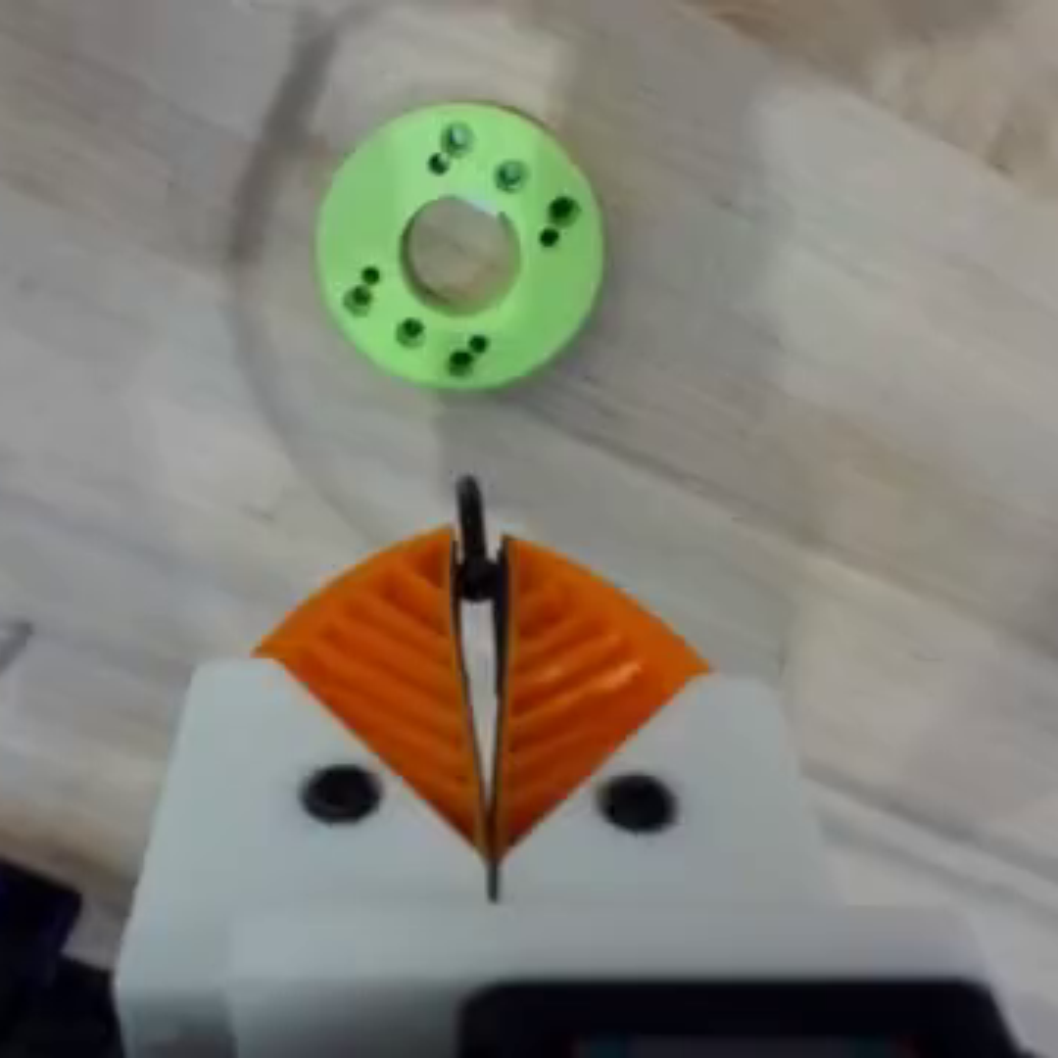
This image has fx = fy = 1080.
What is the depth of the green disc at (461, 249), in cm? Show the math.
Real size ≈ 8.6 cm
Opposite edges: (461, 104), (461, 389)
Size in the image = 389 − 104 = 285 px
Depth = focal length × real size ÷ size in the image = 1080 × 8.6 ÷ 285 = 32.6 cm
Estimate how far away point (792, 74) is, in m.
0.328
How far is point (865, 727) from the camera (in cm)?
42.4
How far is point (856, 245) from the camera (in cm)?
34.9
